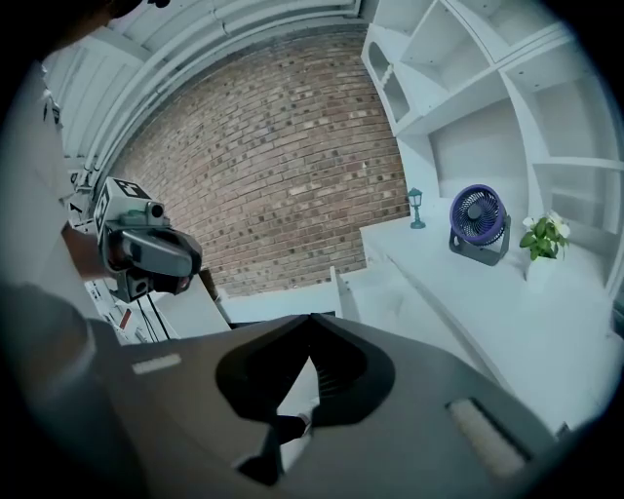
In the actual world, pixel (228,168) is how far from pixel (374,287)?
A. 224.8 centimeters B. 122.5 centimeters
B
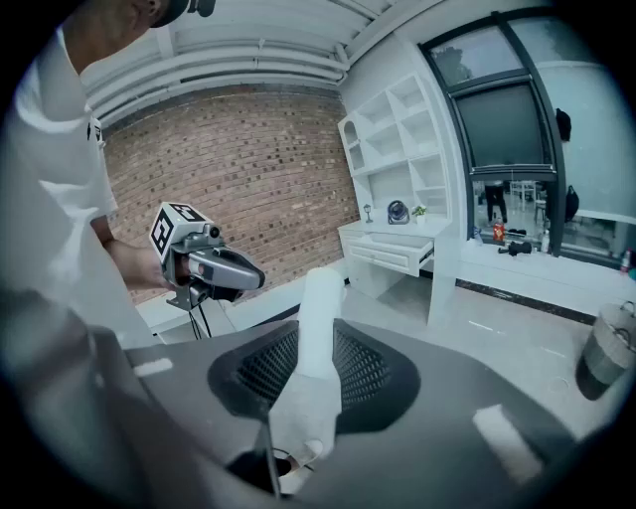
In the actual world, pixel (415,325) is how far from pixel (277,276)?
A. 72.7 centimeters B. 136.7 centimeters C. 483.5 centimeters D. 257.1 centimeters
B
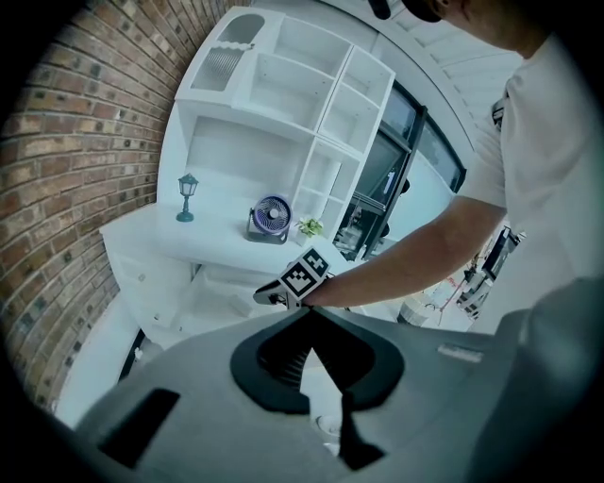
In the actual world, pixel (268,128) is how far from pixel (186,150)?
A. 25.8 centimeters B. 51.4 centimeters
B
